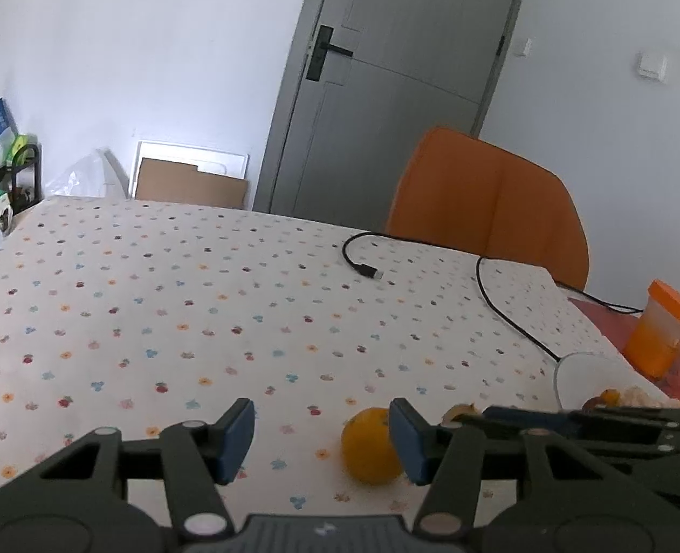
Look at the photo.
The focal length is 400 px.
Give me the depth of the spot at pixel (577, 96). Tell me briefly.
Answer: Around 111.3 centimetres.
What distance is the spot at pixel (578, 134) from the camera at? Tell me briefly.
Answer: 111.2 centimetres or so.
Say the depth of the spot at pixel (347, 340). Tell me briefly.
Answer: 29.4 centimetres, roughly.
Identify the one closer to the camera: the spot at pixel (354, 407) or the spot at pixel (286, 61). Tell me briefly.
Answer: the spot at pixel (354, 407)
